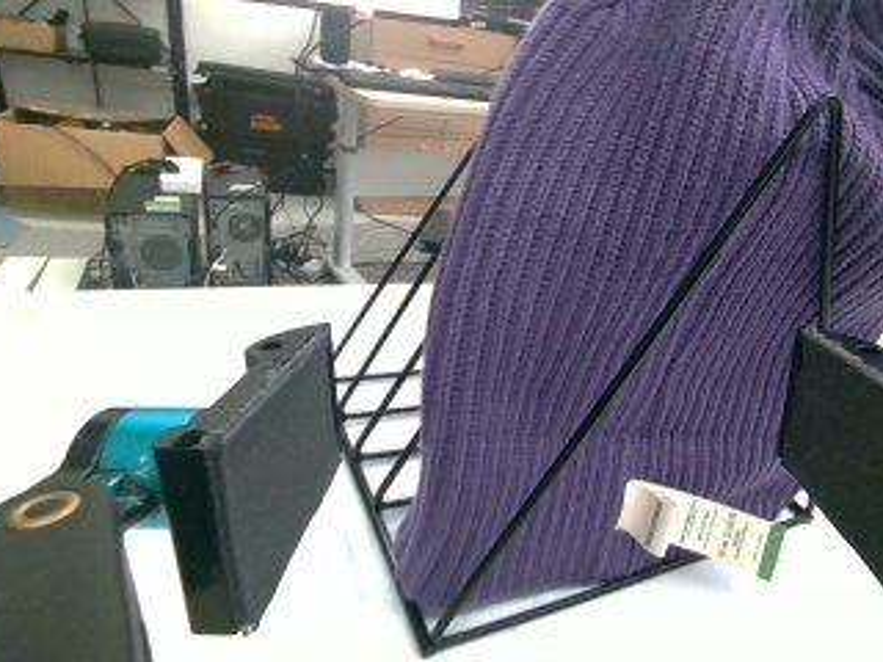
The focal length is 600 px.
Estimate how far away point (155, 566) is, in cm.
20.7
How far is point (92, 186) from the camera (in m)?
2.060
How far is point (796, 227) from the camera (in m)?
0.187
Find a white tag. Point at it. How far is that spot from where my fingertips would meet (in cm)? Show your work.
Where the fingertips would meet: pixel (553, 370), depth ≈ 11.4 cm
White tag: pixel (702, 528), depth ≈ 22.2 cm
Forward = object depth - fingertip depth = 22.2 - 11.4 = 10.8 cm
Right of the fingertips ≈ 6.5 cm
Down from the fingertips ≈ 6.6 cm
Total distance = √(forward² + right² + down²) = √(10.8² + 6.5² + 6.6²) = 14.2 cm
